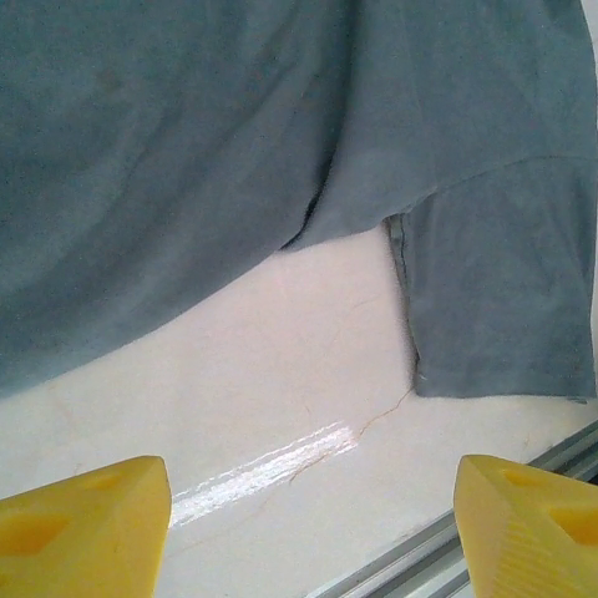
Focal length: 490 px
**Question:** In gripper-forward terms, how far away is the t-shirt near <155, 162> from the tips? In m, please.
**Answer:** The t-shirt near <155, 162> is 0.162 meters ahead.

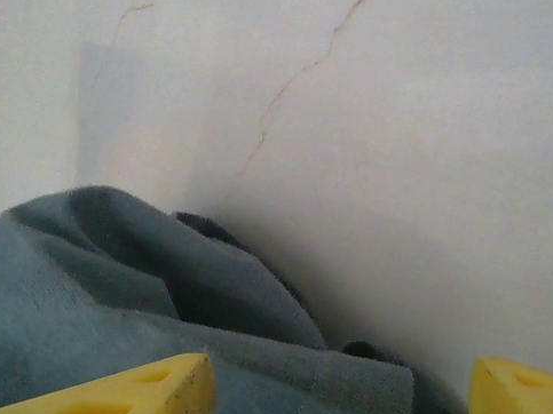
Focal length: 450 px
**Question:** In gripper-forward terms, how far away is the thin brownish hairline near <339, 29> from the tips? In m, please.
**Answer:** The thin brownish hairline near <339, 29> is 0.092 meters ahead.

